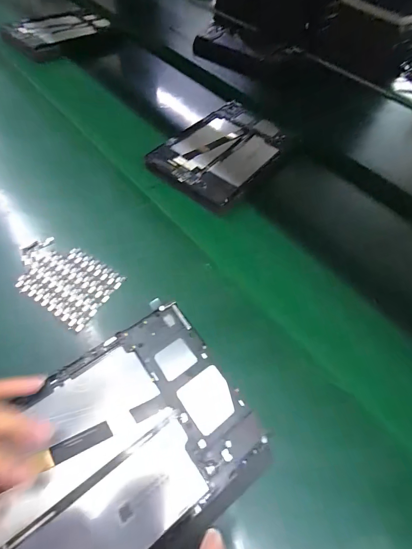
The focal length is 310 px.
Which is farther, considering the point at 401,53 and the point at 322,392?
the point at 401,53

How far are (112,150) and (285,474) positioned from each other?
458mm

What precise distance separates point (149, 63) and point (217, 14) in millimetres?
384

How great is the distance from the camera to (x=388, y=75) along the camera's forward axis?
809 mm

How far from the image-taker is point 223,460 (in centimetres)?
25.7

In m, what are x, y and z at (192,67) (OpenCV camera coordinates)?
(-0.032, -0.469, 0.651)

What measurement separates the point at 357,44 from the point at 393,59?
0.120 meters

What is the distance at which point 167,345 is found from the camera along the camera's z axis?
0.296 meters

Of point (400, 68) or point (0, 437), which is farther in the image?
point (400, 68)

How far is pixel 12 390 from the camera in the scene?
249mm

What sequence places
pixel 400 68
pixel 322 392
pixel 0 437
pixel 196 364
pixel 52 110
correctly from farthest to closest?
pixel 400 68 → pixel 52 110 → pixel 322 392 → pixel 196 364 → pixel 0 437

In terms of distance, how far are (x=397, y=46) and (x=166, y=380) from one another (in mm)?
911

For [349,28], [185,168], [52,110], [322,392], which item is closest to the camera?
[322,392]

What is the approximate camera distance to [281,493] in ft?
0.903

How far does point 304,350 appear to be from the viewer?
1.112 feet

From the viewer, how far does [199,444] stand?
263 millimetres

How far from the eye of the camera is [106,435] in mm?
258

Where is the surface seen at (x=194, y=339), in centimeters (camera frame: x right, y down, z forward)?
(-1.2, 6.1, 30.2)

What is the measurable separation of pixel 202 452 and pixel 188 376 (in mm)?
58

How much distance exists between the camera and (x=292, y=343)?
0.341 metres

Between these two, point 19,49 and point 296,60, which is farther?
point 296,60

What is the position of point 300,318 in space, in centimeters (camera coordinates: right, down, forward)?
(10.1, 4.6, 34.8)

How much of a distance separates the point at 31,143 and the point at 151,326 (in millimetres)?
460
